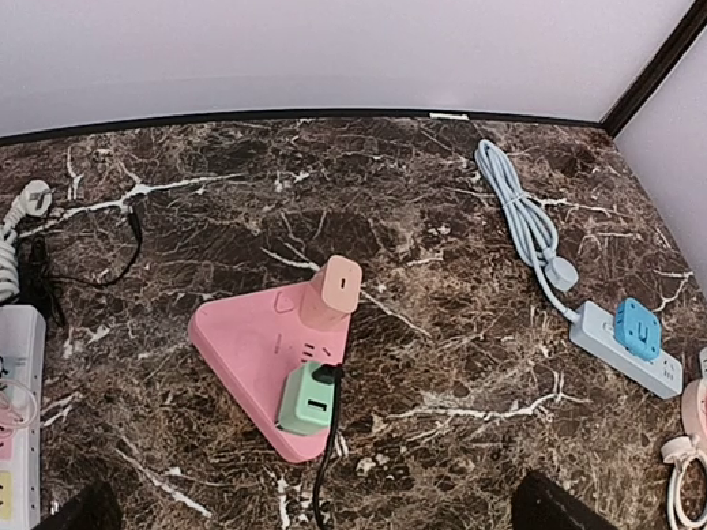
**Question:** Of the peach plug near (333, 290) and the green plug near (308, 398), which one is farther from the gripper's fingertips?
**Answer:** peach plug

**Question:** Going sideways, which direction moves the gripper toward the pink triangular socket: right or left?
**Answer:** left

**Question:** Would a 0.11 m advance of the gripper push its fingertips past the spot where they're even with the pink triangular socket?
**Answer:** no

